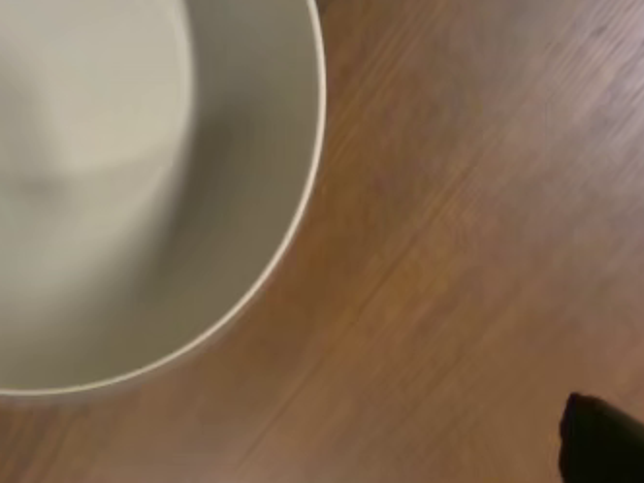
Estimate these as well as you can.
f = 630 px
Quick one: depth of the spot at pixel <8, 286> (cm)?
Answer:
About 24.0 centimetres
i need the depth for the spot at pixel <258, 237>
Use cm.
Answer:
About 24.2 centimetres
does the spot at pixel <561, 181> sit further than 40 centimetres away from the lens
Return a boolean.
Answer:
False
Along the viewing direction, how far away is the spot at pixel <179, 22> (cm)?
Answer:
About 20.7 centimetres
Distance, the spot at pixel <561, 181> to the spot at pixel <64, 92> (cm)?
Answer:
About 18.4 centimetres
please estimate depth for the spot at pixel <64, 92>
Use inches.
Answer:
About 8.3 inches
